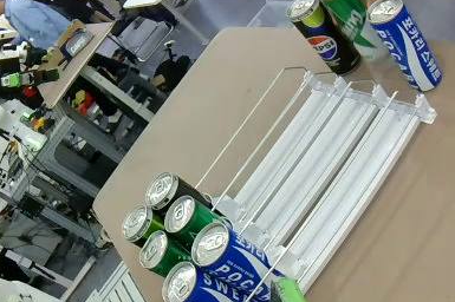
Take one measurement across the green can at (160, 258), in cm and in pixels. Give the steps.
True span ≈ 4.4 cm
Endpoints: (151, 270), (174, 242)
Span in the image = √((174 - 151)² + (270 - 242)²) = 36 px
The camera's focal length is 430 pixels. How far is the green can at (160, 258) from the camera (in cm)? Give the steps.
Distance = focal length · true span / span in the image = 430 · 4.4 / 36 = 52.6 cm
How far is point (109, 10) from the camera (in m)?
4.82
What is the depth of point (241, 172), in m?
0.71
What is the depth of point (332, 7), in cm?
52.3
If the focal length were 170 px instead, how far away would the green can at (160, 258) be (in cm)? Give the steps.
Distance = focal length · true span / span in the image = 170 · 4.4 / 36 = 20.8 cm
